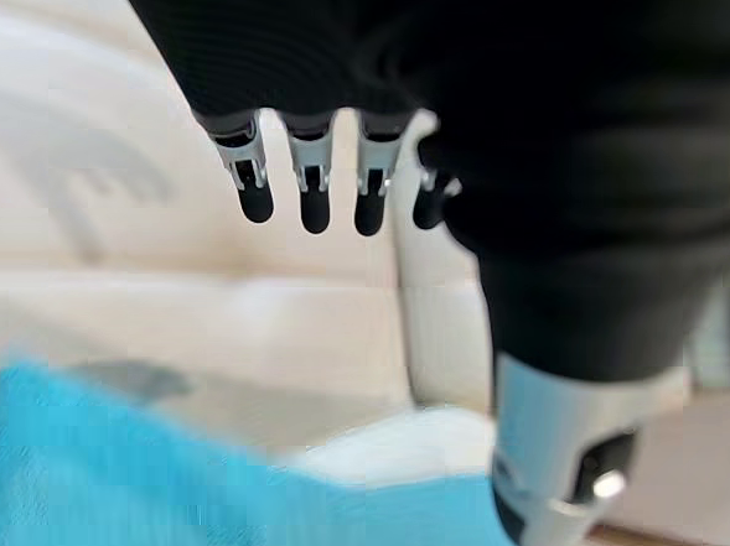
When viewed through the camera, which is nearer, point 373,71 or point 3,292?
point 373,71

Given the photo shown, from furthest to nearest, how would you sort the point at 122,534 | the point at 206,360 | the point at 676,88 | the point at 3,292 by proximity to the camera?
the point at 206,360, the point at 3,292, the point at 122,534, the point at 676,88

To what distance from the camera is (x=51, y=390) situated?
112mm

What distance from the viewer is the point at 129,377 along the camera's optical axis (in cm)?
24.5

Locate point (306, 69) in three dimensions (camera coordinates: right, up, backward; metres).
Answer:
(-0.011, 0.040, -0.079)

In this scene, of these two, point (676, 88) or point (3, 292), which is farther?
point (3, 292)

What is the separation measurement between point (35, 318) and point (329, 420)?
0.777 ft

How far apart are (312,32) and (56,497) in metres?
0.12

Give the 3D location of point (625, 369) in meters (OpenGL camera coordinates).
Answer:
(0.040, -0.015, -0.059)

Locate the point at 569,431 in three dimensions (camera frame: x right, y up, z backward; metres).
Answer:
(0.036, -0.028, -0.066)

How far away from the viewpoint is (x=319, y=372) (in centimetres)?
36.3

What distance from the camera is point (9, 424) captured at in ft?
0.34

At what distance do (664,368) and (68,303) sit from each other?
0.27m

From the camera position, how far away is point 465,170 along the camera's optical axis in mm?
62

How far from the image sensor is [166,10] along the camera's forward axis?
69 millimetres

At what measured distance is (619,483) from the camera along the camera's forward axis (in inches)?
2.72

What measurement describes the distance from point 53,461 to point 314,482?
7.4 centimetres

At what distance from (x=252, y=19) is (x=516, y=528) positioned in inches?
4.53

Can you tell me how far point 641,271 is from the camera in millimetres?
51

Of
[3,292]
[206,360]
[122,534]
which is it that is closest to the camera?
[122,534]

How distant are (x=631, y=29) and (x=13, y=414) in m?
0.15

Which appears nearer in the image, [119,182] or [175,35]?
[175,35]

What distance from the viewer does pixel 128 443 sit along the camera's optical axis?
11.0 centimetres
